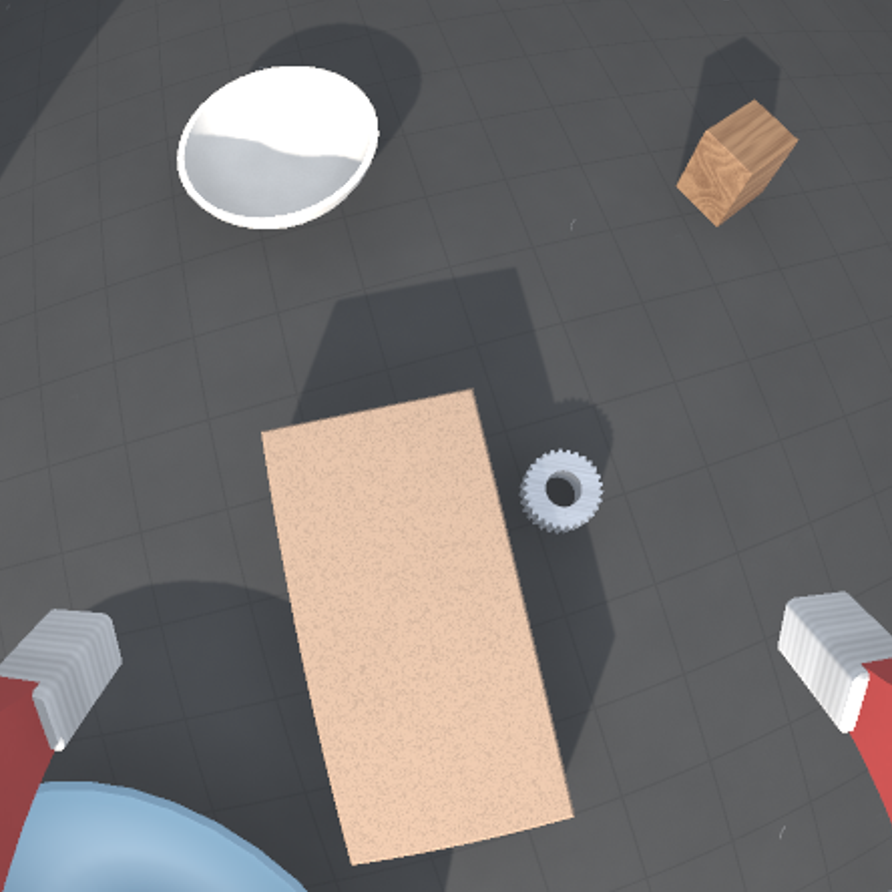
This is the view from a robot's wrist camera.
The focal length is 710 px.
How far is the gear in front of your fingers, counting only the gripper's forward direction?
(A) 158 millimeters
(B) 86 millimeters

(A)

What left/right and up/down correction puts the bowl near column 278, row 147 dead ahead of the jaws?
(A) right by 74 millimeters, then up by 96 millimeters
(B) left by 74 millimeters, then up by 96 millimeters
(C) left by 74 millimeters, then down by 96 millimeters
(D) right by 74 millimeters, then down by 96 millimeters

(B)

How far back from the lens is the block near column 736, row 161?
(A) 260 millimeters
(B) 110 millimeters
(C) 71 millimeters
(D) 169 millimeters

(A)

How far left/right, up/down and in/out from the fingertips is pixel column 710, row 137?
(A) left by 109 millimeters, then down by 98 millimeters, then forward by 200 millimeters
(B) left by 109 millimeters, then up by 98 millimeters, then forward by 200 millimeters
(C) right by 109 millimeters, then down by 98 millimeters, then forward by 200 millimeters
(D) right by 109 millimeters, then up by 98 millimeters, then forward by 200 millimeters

(D)

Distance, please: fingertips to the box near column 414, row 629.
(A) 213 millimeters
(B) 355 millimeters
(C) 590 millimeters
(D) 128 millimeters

(D)

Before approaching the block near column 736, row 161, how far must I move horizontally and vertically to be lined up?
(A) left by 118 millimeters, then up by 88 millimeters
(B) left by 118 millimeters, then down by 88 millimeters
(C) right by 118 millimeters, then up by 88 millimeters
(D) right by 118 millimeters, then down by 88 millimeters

(C)

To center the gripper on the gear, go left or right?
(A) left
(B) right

(B)

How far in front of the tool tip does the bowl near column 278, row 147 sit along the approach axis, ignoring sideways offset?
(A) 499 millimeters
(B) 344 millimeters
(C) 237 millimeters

(C)

